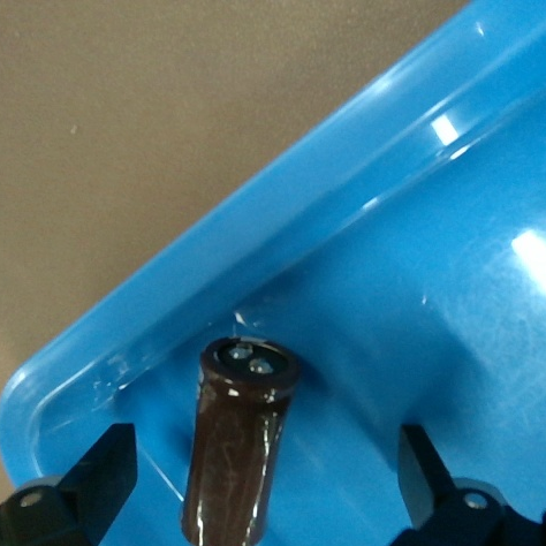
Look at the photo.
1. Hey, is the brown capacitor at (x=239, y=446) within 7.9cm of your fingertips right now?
Yes
